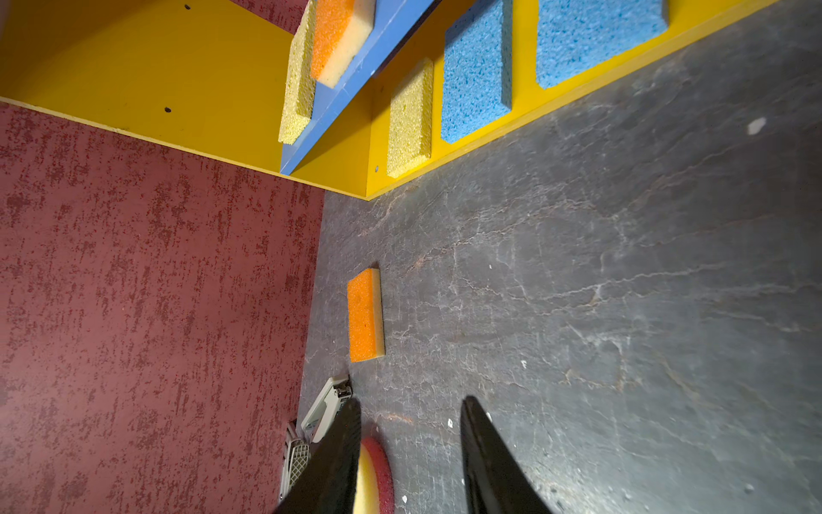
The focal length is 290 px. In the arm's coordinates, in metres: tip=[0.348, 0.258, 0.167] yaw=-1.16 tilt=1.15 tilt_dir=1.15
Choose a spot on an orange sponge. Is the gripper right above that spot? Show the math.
Orange sponge: pixel (365, 315)
Spot straight below the gripper: (616, 381)
Gap right in the image ≈ -0.290 m
Gap up in the image ≈ 0.052 m
Image right, in the arm's axes = (cos(yaw), sin(yaw)) = (cos(-1.16), sin(-1.16)) = (0.399, -0.917)
Image up, in the arm's axes = (-sin(yaw), cos(yaw)) = (0.917, 0.399)
Move = gap right × image right + gap up × image up = -0.290 × (0.399, -0.917) + 0.052 × (0.917, 0.399) = (-0.068, 0.287) m
Goal = tip + move = (0.348, 0.258) + (-0.068, 0.287) = (0.280, 0.545) m
Distance to move = √((-0.068)² + 0.287²) = 0.295 m
Lined up (within 0.02 m)? 0.295 ≥ 0.02, so no
